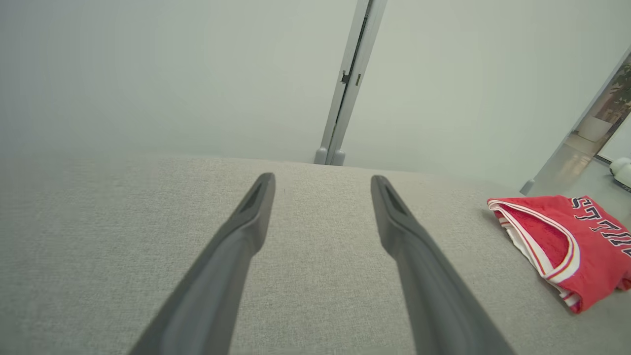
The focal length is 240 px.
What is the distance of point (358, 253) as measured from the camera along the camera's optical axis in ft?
0.958

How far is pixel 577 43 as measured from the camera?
0.777 m

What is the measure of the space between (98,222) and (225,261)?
28.5 centimetres

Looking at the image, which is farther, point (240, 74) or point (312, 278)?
point (240, 74)

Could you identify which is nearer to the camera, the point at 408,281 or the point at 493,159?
the point at 408,281

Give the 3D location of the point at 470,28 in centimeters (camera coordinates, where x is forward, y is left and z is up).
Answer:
(69.6, -46.9, 42.5)

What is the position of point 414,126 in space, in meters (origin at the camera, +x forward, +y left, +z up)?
(0.846, -0.355, 0.154)

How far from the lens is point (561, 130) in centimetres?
98.6

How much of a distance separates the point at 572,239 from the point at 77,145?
1130 mm

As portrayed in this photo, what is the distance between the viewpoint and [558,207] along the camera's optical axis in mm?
398

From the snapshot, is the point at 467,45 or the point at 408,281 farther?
the point at 467,45

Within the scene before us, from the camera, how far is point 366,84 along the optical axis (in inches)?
28.90

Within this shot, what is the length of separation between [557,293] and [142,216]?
55.1 cm

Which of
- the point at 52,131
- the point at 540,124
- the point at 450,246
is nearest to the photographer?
the point at 450,246

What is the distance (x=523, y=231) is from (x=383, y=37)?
1.896 feet

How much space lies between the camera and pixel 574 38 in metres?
0.766

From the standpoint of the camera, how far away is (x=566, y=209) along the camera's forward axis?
1.303ft

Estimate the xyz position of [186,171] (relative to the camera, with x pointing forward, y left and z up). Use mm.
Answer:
(363, 195, -3)

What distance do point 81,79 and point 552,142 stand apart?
67.21 inches

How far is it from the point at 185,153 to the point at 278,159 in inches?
11.31

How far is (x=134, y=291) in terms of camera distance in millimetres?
204

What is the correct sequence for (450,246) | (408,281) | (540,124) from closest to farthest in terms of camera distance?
(408,281), (450,246), (540,124)

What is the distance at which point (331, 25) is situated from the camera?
24.90 inches
